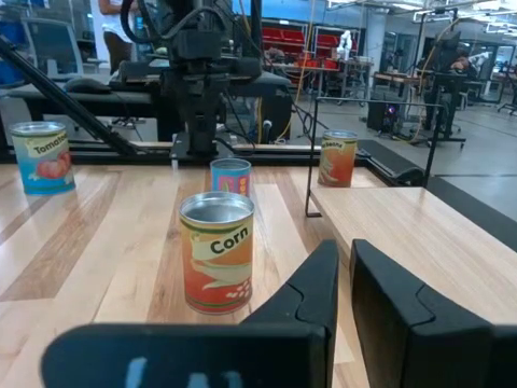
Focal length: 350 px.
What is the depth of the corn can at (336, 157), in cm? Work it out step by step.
Real size ≈ 6.0 cm
Edges: (321, 156), (353, 160)
Size in pixels = √((353 - 321)² + (160 - 156)²) = 32 px
Distance from the camera = focal length · real size / size in pixels = 350 · 6.0 / 32 = 65.6 cm
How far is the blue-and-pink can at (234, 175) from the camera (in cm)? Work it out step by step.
Real size ≈ 4.5 cm
Edges: (211, 174), (249, 177)
Size in pixels = √((249 - 211)² + (177 - 174)²) = 38 px
Distance from the camera = focal length · real size / size in pixels = 350 · 4.5 / 38 = 41.4 cm
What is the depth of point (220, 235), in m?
0.298
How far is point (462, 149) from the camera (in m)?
4.630
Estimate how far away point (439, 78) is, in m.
4.375
